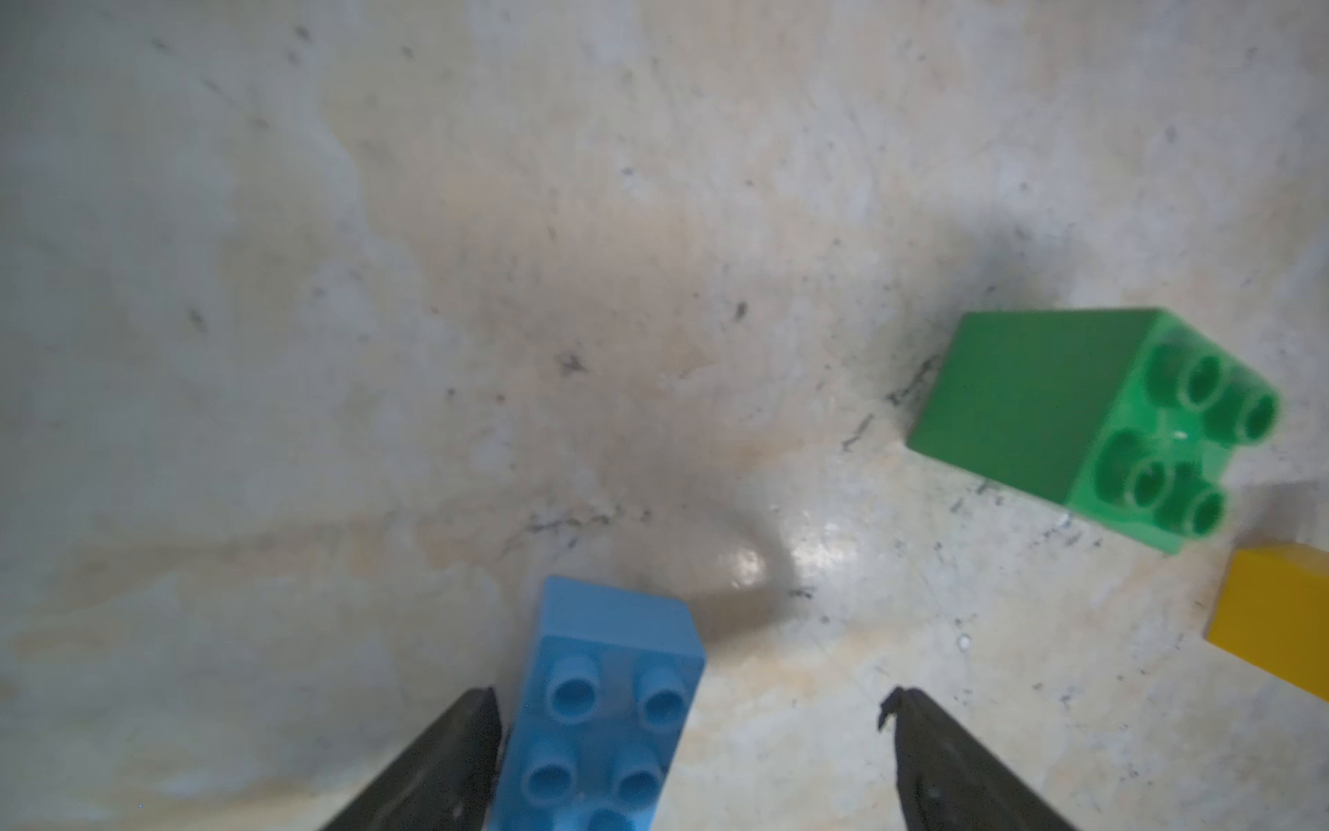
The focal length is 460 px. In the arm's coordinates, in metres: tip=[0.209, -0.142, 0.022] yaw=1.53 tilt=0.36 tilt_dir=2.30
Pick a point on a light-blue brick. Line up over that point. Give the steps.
Light-blue brick: pixel (605, 720)
Where the gripper would land: (681, 702)
Gap right in the picture ~ -0.016 m
Gap up in the picture ~ 0.005 m (as if seen from straight overhead; perspective puts the point's pixel below the landing spot)
Picture right, in the arm's axes = (cos(yaw), sin(yaw)) = (cos(1.53), sin(1.53)) = (0.041, 0.999)
Picture up, in the arm's axes = (-sin(yaw), cos(yaw)) = (-0.999, 0.041)
Move = gap right * picture right + gap up * picture up = -0.016 * (0.041, 0.999) + 0.005 * (-0.999, 0.041) = (-0.006, -0.016) m
New position = tip + move = (0.209, -0.142) + (-0.006, -0.016) = (0.203, -0.158) m
Length of the move = sqrt((-0.006)**2 + (-0.016)**2) = 0.017 m
Lined up to begin with (within 0.02 m)? 0.017 < 0.02, so yes
